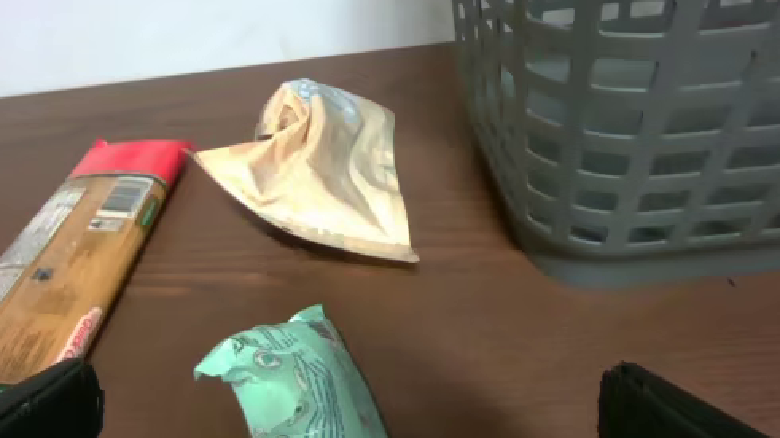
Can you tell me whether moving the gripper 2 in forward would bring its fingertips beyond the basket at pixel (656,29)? No
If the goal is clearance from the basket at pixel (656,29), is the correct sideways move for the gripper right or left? left
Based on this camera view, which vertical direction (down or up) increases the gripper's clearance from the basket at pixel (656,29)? down
